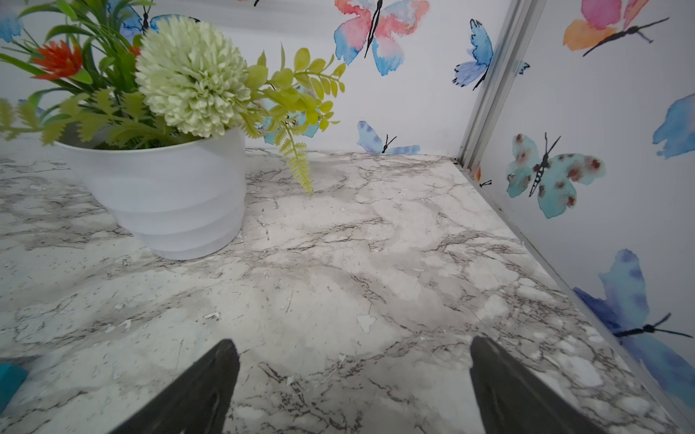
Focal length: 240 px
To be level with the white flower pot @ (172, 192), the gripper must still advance 10.2 centimeters.
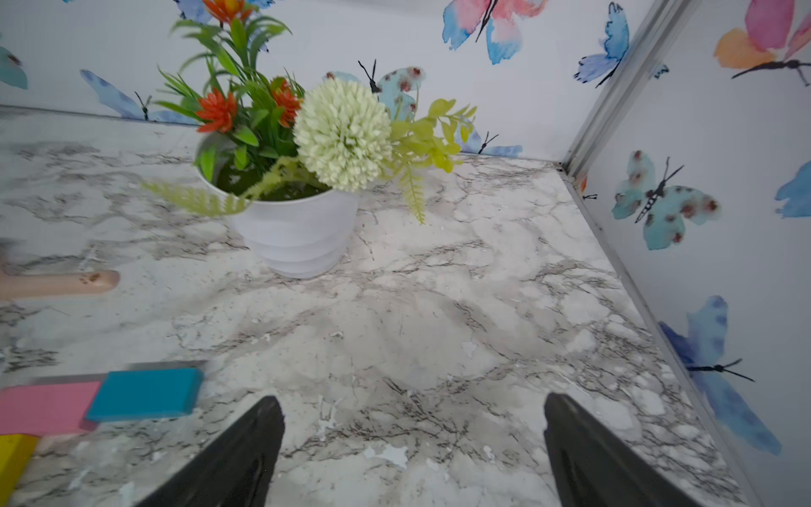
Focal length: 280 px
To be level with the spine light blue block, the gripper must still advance 7.7 centimeters.
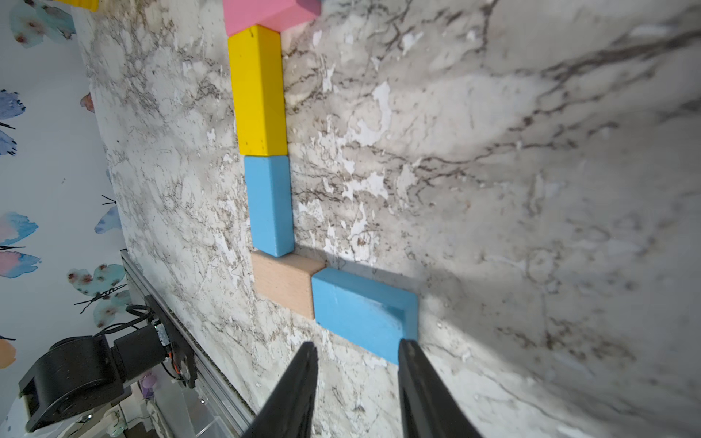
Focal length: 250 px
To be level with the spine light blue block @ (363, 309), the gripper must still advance 2.4 centimeters.
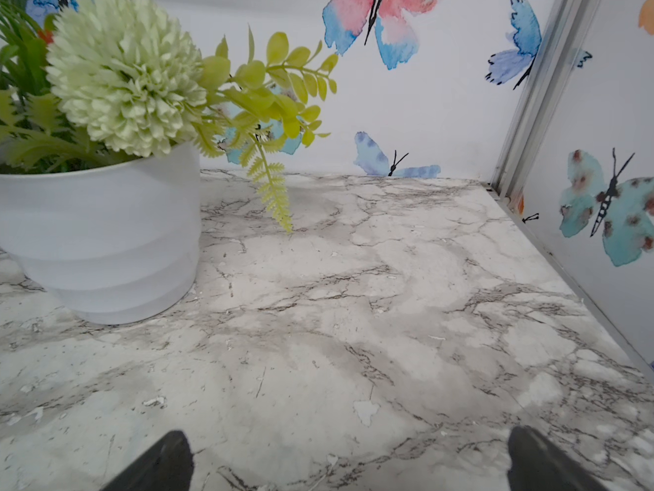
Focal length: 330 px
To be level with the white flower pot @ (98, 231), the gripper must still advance 10.0 centimeters.
